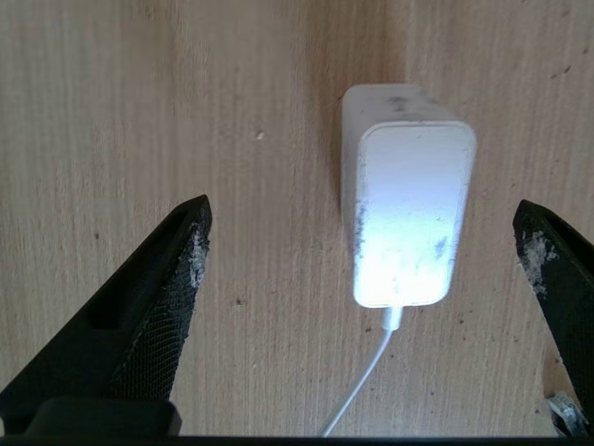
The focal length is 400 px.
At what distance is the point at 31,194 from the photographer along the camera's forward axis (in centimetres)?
17.0

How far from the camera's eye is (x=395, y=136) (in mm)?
95

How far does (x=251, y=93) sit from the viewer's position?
154mm

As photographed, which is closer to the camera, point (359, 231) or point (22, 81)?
point (359, 231)

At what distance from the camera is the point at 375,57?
0.147 meters

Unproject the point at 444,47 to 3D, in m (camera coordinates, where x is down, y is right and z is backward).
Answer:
(-0.065, 0.054, -0.145)

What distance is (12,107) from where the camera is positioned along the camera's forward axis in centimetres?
16.2

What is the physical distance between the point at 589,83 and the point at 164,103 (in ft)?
0.535

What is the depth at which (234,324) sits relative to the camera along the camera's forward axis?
0.178 m

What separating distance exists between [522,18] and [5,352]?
0.819ft

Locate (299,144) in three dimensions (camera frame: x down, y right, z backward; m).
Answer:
(-0.030, 0.001, -0.157)

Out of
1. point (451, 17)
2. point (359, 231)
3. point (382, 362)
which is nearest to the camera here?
point (359, 231)

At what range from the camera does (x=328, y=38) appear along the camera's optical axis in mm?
147

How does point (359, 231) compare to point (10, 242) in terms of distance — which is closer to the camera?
point (359, 231)

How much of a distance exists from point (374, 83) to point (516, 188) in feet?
0.232

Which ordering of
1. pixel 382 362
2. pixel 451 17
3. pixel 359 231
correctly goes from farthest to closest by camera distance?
pixel 382 362 → pixel 451 17 → pixel 359 231

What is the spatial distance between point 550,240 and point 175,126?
133mm

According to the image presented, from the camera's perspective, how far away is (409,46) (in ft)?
0.478

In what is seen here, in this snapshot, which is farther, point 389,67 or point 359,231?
point 389,67

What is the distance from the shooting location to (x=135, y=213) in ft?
0.555

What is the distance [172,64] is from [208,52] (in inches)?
0.57

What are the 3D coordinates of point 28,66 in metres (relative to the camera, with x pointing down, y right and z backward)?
(-0.058, -0.099, -0.158)
